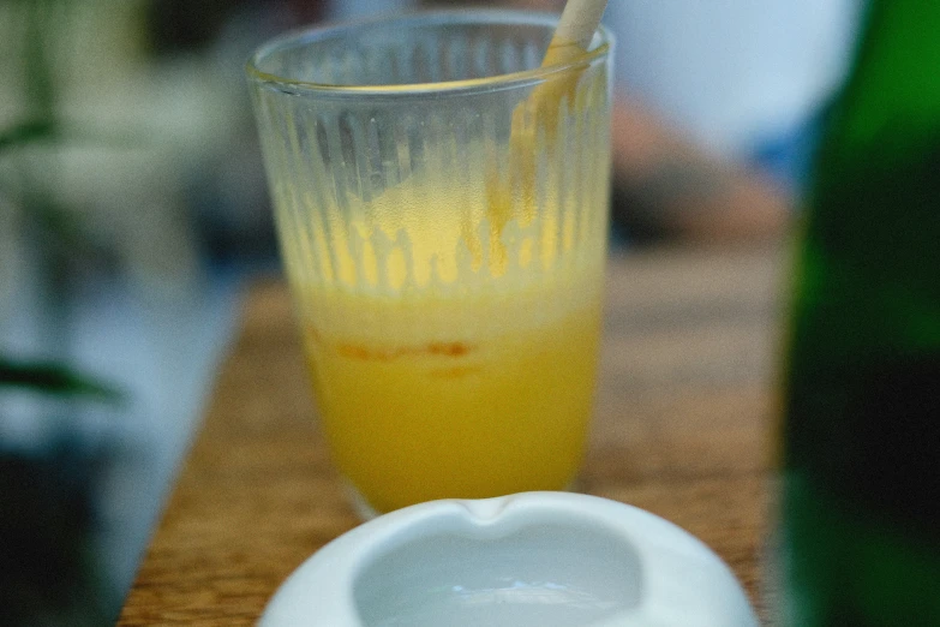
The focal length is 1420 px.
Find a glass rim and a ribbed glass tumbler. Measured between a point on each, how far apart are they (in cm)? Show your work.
Glass rim: at (421, 88), depth ≈ 28.8 cm
Ribbed glass tumbler: at (442, 245), depth ≈ 30.1 cm
Gap in the image plane ≈ 3.2 cm
Depth gap = 30.1 − 28.8 = 1.3 cm
Total distance = √(gap in the image plane² + depth gap²) = √(3.2² + 1.3²) = 3.5 cm
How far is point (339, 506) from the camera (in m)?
0.351
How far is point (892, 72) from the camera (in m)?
0.339
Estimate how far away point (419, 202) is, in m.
0.299
